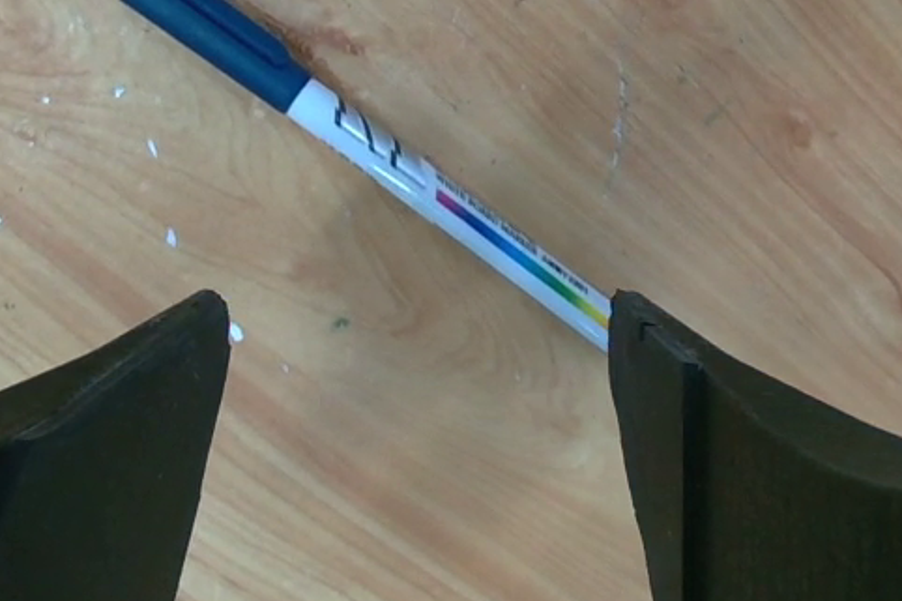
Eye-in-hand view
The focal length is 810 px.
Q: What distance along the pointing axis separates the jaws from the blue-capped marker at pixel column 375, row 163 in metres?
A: Roughly 0.037 metres
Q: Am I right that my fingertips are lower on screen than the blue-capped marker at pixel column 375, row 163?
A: Yes
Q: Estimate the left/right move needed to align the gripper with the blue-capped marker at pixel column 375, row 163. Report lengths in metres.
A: 0.010 metres left
